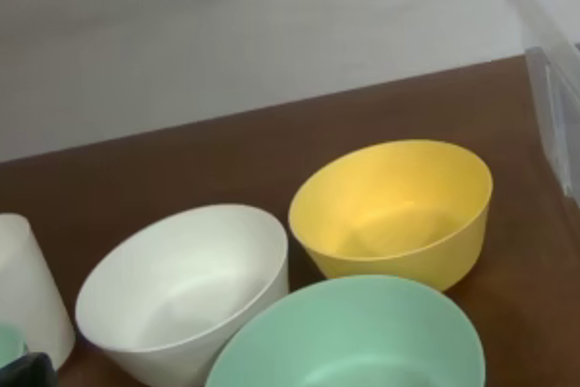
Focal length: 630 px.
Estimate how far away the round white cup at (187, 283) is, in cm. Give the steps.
Actual size ≈ 11.6 cm
Opposite edges: (118, 360), (256, 209)
Size in pixels = √((256 − 118)² + (360 − 209)²) = 205 px
Depth = focal length × actual size / size in pixels = 630 × 11.6 / 205 = 35.6 cm
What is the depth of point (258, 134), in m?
0.59
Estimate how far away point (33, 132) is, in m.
0.66
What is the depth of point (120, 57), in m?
0.62
